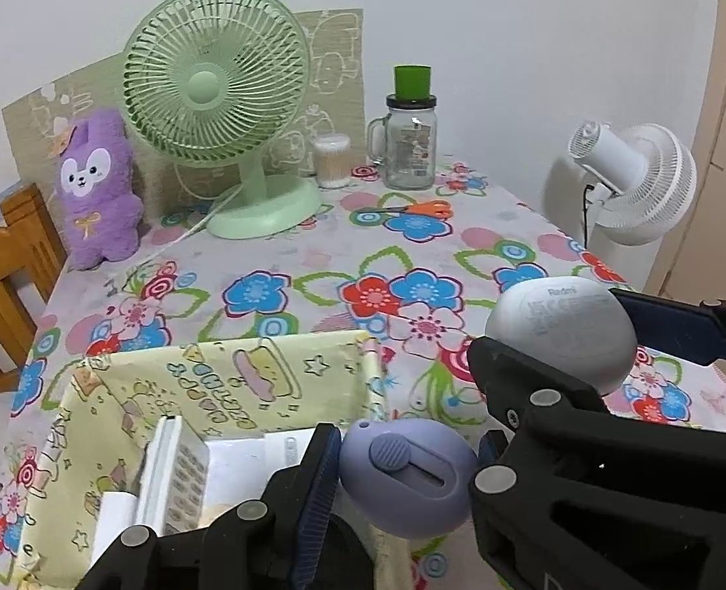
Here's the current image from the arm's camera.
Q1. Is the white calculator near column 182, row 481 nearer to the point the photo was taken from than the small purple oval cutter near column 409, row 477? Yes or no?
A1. No

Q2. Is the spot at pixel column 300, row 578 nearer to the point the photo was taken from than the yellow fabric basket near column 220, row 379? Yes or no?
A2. Yes

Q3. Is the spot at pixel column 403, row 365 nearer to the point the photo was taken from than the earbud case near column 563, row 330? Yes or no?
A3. No

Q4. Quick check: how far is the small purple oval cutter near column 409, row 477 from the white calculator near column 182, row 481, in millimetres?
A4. Approximately 176 mm.

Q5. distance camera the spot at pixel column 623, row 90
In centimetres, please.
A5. It's roughly 73.6 cm from the lens.

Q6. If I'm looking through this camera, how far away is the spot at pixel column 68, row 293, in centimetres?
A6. It's roughly 46.1 cm from the lens.

